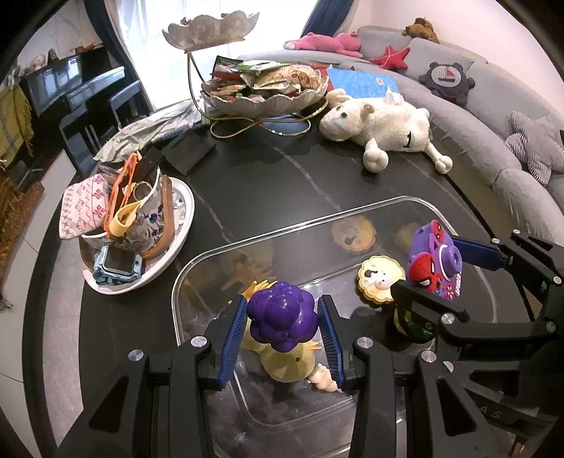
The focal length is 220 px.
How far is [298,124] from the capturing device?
455mm

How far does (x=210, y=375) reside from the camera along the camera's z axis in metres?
0.063

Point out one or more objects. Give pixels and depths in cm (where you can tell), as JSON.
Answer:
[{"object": "tiered snack bowl", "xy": [264, 87], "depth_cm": 32.1}, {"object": "yellow duck plush", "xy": [288, 363], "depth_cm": 15.1}, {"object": "purple grape toy", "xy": [282, 317], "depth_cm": 9.6}, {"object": "white plate", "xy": [176, 246], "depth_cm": 24.0}, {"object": "grey sofa", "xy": [493, 116]}, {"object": "white sheep plush", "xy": [387, 123], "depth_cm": 34.0}]

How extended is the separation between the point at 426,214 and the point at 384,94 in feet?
1.589

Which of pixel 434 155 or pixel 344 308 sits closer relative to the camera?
pixel 344 308

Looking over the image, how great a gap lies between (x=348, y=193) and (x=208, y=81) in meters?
0.404

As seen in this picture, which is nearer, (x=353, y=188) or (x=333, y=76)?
(x=353, y=188)

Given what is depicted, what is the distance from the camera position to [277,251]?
174mm

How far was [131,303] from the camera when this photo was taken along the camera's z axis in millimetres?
222

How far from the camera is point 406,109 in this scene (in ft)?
1.134

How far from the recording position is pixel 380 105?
33.4cm

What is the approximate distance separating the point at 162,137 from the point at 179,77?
2.178m

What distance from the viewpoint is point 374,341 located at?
74 mm

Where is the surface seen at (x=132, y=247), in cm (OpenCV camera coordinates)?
(-18.2, 0.4, 21.8)

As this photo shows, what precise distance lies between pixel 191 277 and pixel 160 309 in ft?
0.397

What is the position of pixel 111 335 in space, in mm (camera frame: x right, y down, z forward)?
(-218, 115, 195)

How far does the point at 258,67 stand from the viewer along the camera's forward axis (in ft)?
1.097

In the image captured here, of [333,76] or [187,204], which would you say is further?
[333,76]
